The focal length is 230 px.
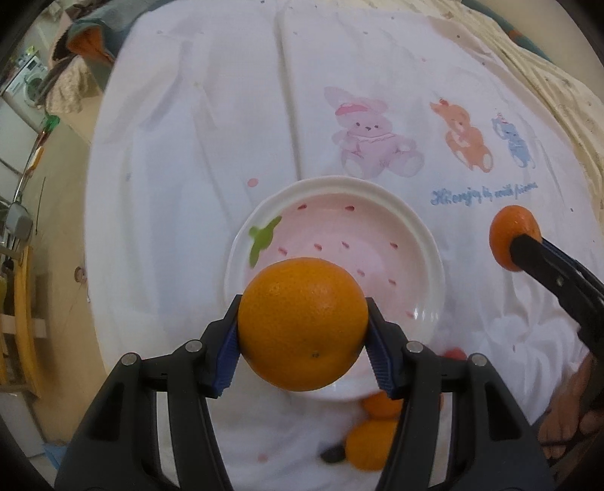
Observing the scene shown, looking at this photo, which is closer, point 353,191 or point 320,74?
point 353,191

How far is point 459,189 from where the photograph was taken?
9.41 inches

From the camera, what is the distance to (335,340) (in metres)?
0.084

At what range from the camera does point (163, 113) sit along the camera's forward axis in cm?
21.4

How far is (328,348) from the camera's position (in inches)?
3.29

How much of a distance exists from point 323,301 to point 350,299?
0.044 feet

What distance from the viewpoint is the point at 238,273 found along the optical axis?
18.9cm

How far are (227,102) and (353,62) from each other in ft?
0.713

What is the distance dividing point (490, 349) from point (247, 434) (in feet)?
0.922

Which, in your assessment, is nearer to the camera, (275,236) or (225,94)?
(275,236)

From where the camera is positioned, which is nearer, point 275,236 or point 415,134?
point 275,236

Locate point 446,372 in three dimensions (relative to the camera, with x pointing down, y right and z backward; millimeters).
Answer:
(46, 51, -62)

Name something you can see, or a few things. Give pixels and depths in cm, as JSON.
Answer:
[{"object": "orange", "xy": [302, 325], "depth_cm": 8.2}, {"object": "plate", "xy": [423, 242], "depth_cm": 20.6}]

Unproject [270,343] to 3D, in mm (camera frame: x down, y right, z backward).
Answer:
(38, -13, -82)

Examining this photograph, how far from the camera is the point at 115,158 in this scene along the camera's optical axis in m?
0.191

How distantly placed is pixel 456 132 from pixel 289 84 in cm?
25.3

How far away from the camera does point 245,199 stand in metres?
0.217

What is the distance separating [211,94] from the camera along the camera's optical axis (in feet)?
0.804
